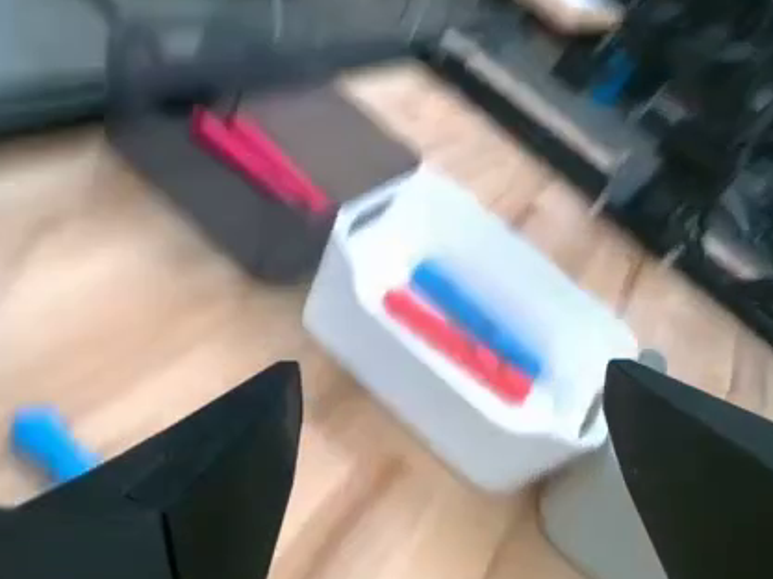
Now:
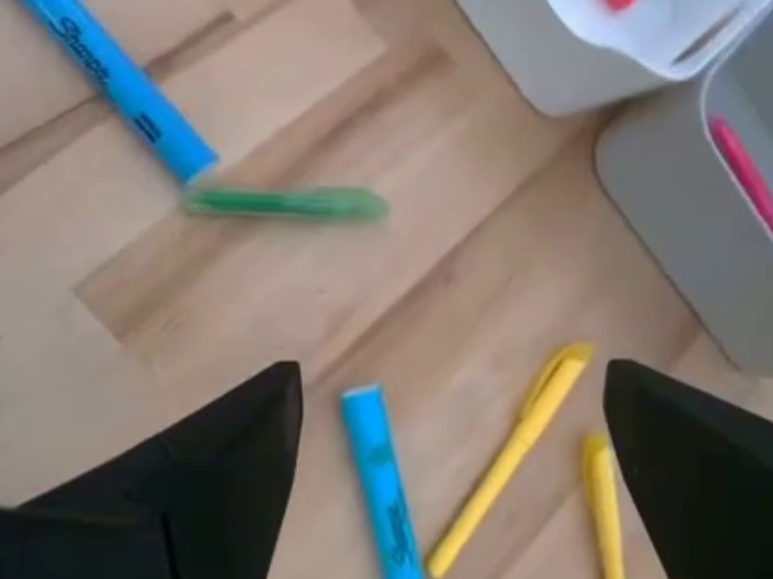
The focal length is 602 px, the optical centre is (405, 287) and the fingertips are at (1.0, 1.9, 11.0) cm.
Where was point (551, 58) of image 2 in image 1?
[489, 448]
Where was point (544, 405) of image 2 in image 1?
out of view
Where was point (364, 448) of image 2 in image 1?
out of view
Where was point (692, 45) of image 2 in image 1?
[585, 421]
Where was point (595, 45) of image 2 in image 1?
[515, 432]
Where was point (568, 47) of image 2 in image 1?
[495, 437]
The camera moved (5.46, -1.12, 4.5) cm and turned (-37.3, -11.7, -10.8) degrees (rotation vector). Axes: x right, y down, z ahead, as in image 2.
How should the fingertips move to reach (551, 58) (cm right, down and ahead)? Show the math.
Match in image 1: (489, 448)
Lens distortion: small
With the camera's turn undone = (489, 448) rotated by (37.3, 11.7, 10.8) degrees = (634, 67)
Disparity in x = 634 - 551 = 83 px
Pixels from centre = 634 - 405 = 229 px
Depth = (focal length * move right - pixels from centre * move ahead) / disparity = (602 * 5.46 - 229 * 4.5) / 83 = (3286.92 - 1030.5) / 83 = 2256.42 / 83 = 27.2 cm
Right of the camera = (x - centre x) * depth / focal length = (551 - 405) * 27.2 / 602 = 6.6 cm
Down from the camera = (y - centre y) * depth / focal length = (58 - 287) * 27.2 / 602 = -10.3 cm
From the fingertips = (right, down, depth) - fingertips = (6.6, -10.3, 27.2) - (1.0, 1.9, 11.0) = (5.6, -12.2, 16.2) cm
Between the fingers? no
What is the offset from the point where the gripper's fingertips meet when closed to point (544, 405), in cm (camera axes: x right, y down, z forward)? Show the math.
Match in image 1: out of view, so can't triangulate
Depth ~ 29.6 cm
Right of the camera = (x - centre x) * depth / focal length = (544 - 405) * 29.6 / 602 = 6.8 cm
Down from the camera = (y - centre y) * depth / focal length = (405 - 287) * 29.6 / 602 = 5.8 cm
From the fingertips = (right, down, depth) - fingertips = (6.8, 5.8, 29.6) - (1.0, 1.9, 11.0) = (5.8, 3.9, 18.6) cm
Between the fingers? no
